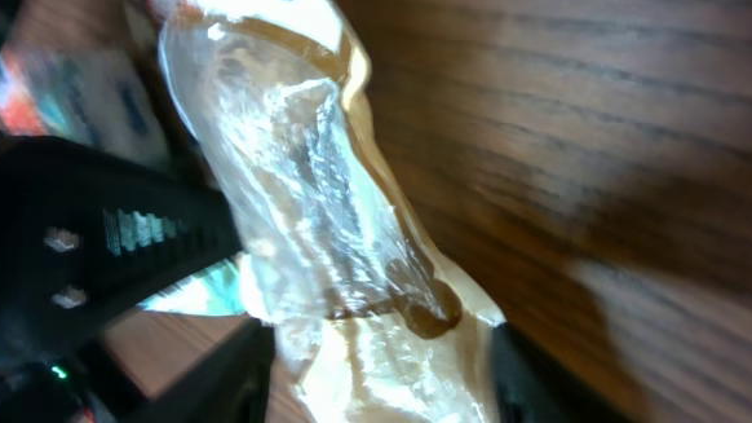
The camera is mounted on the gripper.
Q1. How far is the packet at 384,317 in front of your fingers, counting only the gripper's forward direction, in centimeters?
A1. 2.0 cm

